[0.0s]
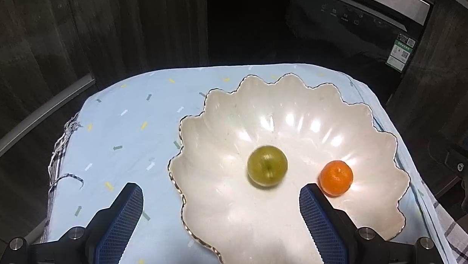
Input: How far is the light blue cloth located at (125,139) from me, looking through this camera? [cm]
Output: 33.0cm
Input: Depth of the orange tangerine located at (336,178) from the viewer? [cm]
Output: 24.8cm
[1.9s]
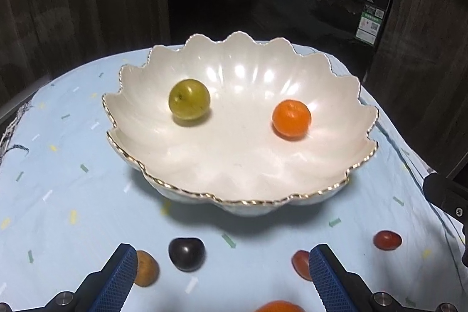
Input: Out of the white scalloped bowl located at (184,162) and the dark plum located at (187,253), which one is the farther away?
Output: the white scalloped bowl
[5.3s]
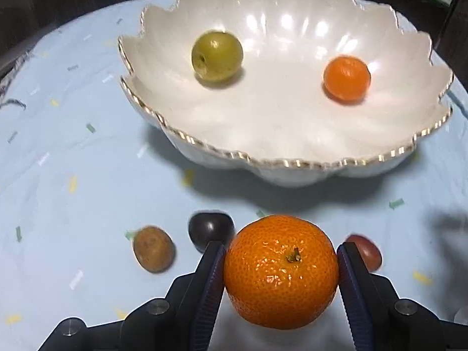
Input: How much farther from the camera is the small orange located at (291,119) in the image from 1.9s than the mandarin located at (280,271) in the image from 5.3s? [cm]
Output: 16.4cm
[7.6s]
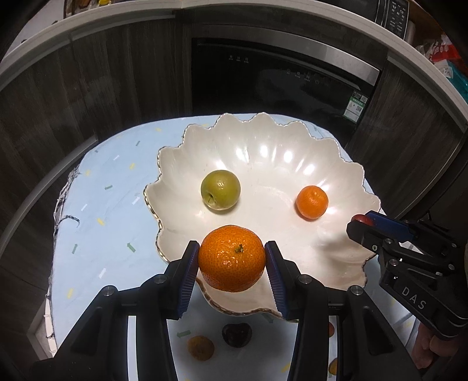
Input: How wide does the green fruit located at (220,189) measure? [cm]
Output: 4.7cm
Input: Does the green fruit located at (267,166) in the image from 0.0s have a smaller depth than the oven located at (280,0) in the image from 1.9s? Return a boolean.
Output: true
